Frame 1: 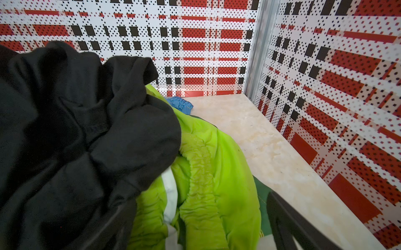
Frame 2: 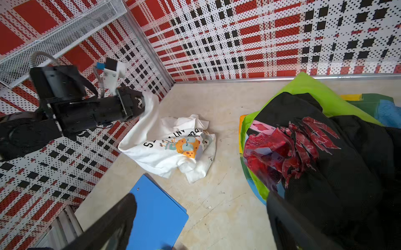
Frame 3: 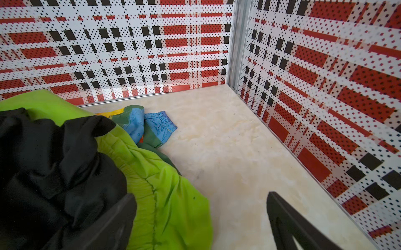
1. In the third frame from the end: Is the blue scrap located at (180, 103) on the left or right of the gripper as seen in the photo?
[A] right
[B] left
B
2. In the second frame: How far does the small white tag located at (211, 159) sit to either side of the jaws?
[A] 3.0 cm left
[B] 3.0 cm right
B
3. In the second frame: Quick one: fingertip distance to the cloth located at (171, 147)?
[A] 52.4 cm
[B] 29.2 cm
B
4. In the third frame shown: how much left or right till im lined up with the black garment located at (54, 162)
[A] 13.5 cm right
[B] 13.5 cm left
B
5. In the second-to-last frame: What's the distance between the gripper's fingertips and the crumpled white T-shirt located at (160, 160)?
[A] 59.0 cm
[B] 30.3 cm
B
